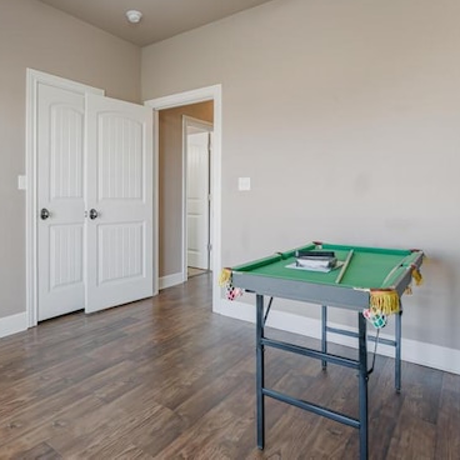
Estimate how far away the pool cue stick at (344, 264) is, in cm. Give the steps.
Edges: (352, 249), (337, 284)
True size ≈ 19.2 cm
Size in the image = √((352 - 337)² + (284 - 249)²) = 38 px
Focal length ≈ 360 px
Depth = focal length · true size / size in the image = 360 · 19.2 / 38 = 181.9 cm
